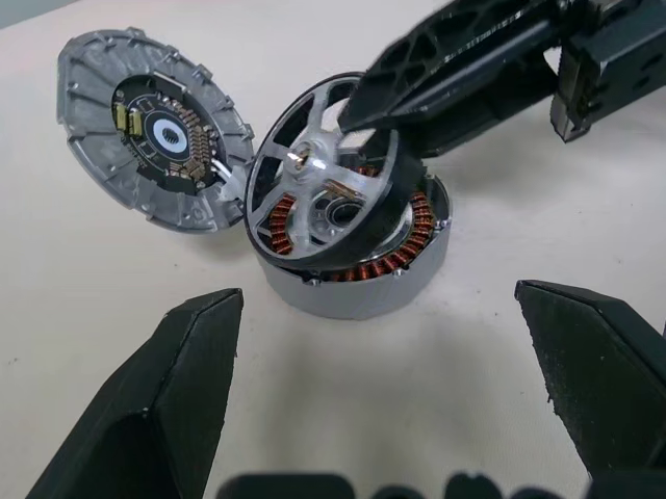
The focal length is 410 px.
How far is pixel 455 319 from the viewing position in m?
0.160

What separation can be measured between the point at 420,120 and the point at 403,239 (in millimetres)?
50

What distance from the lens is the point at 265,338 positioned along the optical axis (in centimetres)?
16.0

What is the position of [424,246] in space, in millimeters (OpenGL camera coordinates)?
(34, 2, -157)

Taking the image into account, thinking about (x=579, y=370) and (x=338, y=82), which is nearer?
(x=579, y=370)

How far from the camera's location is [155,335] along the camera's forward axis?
0.074 metres

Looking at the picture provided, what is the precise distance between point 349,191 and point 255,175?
1.63 inches

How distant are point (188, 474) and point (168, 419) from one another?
0.013m

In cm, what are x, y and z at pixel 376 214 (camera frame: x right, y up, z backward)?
(1.4, 1.3, -13.4)

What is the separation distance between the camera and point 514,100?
0.129 m

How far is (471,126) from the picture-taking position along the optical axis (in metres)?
0.133

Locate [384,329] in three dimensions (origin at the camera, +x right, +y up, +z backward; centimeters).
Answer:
(2.0, -2.9, -16.0)

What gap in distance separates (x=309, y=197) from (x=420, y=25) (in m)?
0.067

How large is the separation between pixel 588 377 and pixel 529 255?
0.368 ft

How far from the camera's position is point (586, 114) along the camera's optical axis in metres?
0.119

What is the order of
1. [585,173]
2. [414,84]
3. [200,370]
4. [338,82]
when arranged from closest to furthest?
[200,370] < [414,84] < [338,82] < [585,173]

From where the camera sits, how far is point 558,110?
13.4 centimetres

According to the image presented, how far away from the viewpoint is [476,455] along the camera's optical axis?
128mm

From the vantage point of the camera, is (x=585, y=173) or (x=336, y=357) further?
(x=585, y=173)

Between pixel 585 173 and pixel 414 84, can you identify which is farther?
pixel 585 173

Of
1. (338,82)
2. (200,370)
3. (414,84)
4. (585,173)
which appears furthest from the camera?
(585,173)

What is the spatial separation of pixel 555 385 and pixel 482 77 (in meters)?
0.082

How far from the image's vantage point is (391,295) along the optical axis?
160 millimetres
